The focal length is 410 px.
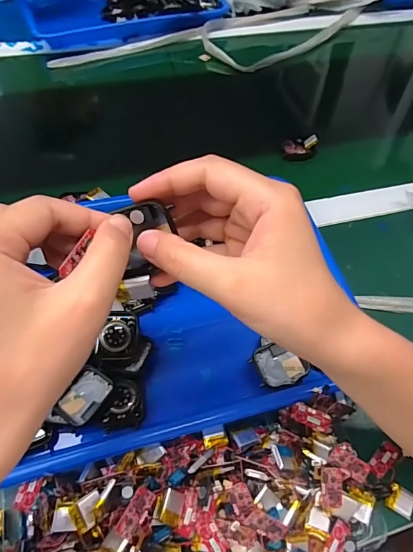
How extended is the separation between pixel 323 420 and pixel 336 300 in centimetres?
14.7

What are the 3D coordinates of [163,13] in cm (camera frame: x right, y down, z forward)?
(-6.9, -42.5, 67.5)

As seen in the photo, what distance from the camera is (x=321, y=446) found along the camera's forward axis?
1.006 feet

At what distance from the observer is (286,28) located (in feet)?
2.383

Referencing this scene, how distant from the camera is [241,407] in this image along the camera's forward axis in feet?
1.068

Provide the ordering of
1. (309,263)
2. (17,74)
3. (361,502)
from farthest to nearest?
(17,74)
(361,502)
(309,263)

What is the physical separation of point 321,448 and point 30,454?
215 mm

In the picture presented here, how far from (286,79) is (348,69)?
0.474 m

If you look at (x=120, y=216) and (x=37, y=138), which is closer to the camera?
(x=120, y=216)

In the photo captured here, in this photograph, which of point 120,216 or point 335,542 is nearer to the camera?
point 120,216

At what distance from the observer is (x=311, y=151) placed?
0.522m

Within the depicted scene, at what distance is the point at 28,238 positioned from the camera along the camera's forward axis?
0.177 meters

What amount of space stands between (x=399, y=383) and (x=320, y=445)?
11.9 centimetres

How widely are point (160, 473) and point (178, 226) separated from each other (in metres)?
0.187

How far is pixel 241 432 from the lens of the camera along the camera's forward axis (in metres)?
0.322

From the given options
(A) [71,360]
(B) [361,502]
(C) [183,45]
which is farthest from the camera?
(C) [183,45]

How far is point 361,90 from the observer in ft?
5.469

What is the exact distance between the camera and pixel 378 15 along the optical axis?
2.418 feet

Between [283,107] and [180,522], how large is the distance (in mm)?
2184

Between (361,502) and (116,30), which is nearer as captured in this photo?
(361,502)

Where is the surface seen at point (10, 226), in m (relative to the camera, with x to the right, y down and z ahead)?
(-0.078, -0.020, 0.169)

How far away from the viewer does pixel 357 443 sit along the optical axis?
32.9cm

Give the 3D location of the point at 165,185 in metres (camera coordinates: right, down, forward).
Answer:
(-0.020, -0.045, 0.205)
